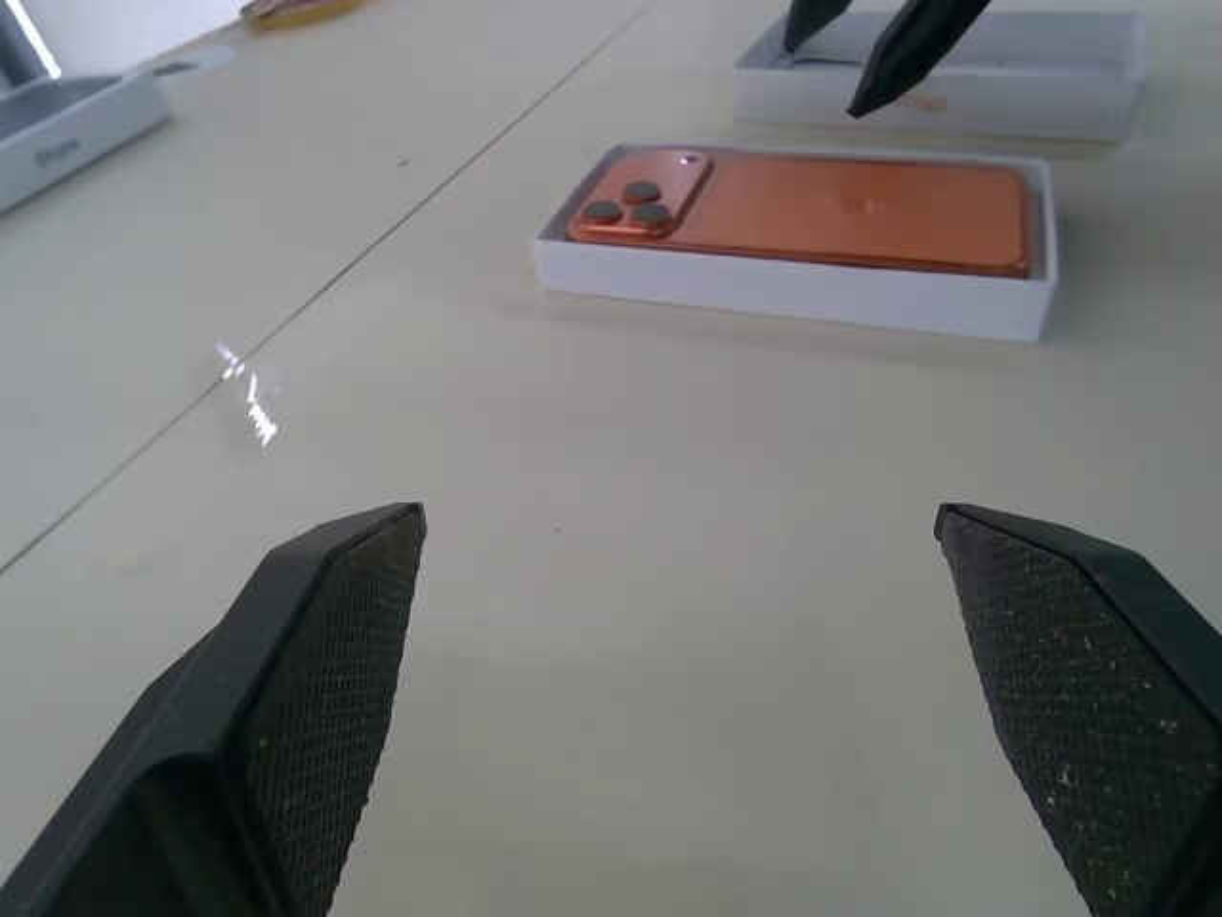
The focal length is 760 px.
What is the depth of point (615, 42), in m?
0.506
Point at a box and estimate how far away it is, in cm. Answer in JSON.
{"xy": [793, 298], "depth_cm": 25.5}
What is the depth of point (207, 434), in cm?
25.6
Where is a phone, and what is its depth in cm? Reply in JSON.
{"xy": [821, 209], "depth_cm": 27.2}
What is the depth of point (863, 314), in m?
0.248
